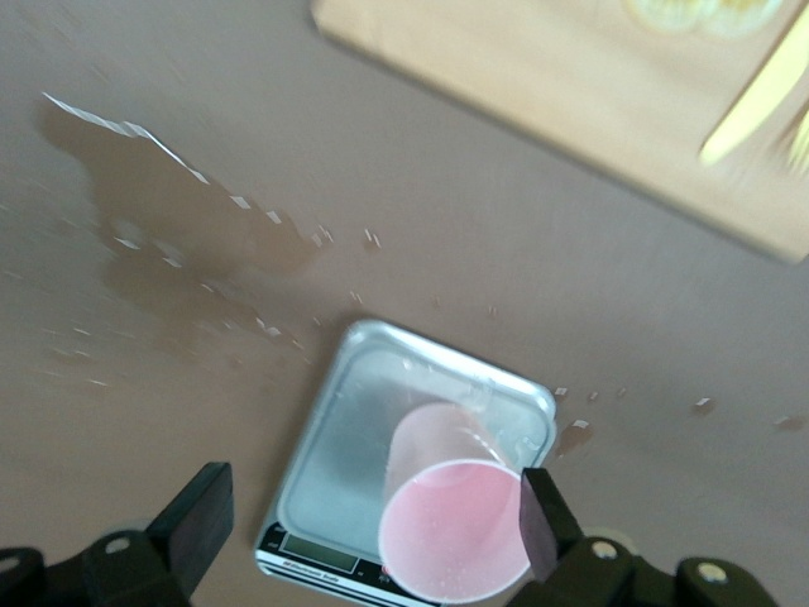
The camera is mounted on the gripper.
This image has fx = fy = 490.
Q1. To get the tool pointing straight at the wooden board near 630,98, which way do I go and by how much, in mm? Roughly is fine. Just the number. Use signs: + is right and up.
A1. +137, +173

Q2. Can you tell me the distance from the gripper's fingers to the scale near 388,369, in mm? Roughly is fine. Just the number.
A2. 121

